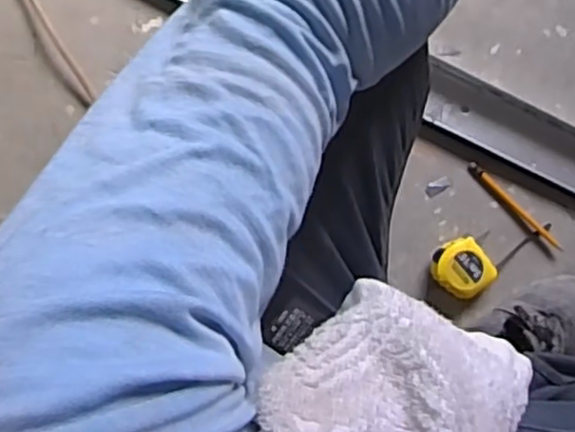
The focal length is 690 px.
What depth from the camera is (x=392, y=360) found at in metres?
0.246

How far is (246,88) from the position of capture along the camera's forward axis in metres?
0.292

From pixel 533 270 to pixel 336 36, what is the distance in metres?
0.651

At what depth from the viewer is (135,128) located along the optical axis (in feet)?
0.909

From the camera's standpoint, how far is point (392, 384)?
23.8 centimetres

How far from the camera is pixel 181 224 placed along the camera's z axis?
0.237 metres

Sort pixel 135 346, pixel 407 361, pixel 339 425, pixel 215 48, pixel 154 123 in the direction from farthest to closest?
pixel 215 48
pixel 154 123
pixel 407 361
pixel 339 425
pixel 135 346

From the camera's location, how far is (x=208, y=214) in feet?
0.800

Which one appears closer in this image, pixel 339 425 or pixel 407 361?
pixel 339 425

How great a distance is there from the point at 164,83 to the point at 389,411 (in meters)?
0.162

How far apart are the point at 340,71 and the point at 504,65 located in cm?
60.1

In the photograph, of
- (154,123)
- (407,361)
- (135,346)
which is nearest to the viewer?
(135,346)

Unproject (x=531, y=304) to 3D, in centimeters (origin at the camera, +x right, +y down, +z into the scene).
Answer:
(29.7, 10.7, 84.6)

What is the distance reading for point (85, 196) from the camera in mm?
239

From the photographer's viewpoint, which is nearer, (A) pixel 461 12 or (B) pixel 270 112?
(B) pixel 270 112

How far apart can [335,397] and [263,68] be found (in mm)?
144

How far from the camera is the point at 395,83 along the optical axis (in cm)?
44.5

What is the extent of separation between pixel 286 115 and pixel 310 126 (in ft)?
0.059

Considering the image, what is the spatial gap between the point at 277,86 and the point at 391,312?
0.109 meters

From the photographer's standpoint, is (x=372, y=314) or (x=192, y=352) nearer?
(x=192, y=352)

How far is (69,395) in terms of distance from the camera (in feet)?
0.572

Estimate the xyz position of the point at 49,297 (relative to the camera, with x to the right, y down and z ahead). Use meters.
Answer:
(-0.068, 0.023, 0.193)

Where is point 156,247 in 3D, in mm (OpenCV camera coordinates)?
(-43, 10, 223)
